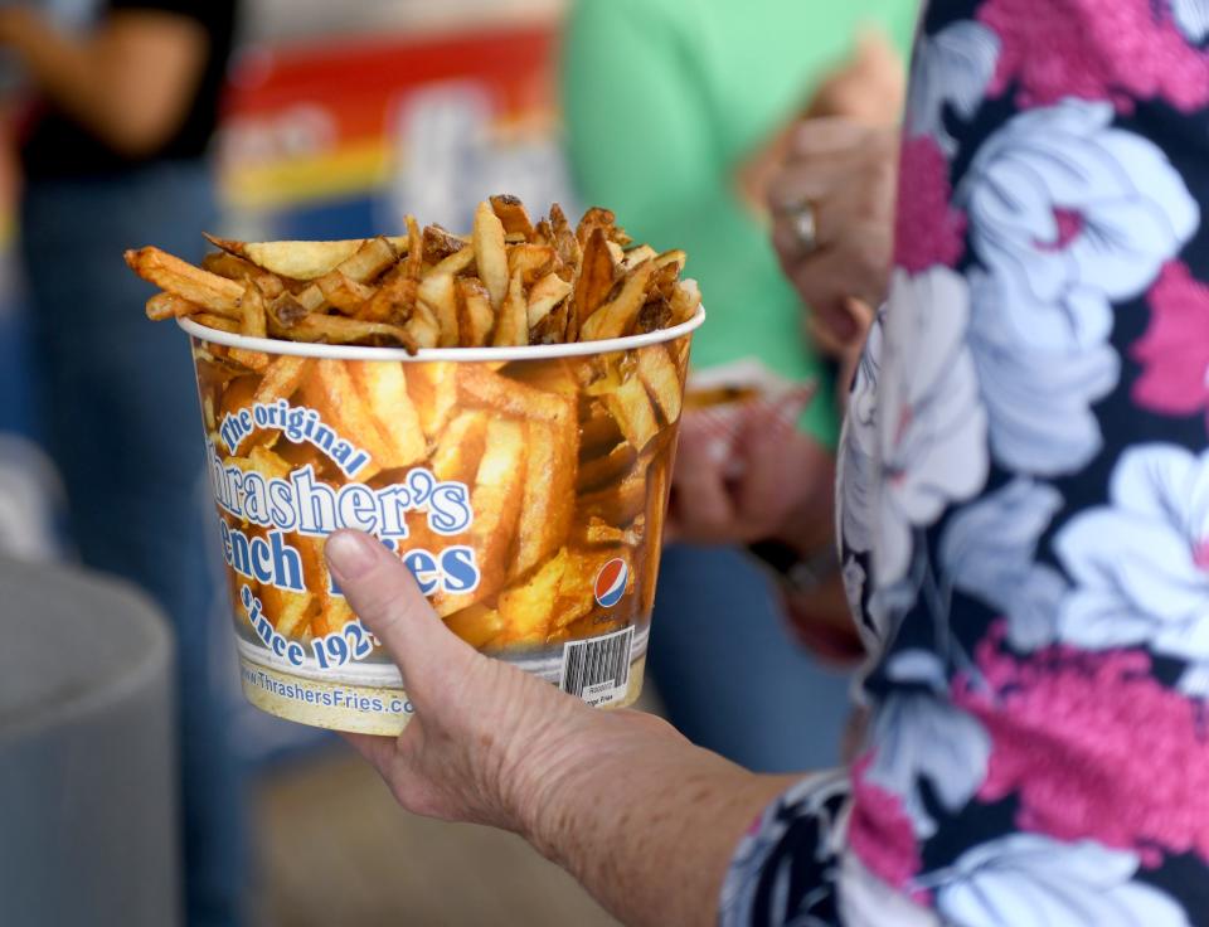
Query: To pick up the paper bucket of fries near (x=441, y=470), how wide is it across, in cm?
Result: 16.5
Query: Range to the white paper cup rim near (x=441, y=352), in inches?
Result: 30.4
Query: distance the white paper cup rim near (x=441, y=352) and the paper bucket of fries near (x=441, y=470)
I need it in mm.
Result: 43
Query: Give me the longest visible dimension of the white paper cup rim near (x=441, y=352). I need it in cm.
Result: 17.2
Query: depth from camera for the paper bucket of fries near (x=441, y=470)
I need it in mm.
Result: 792
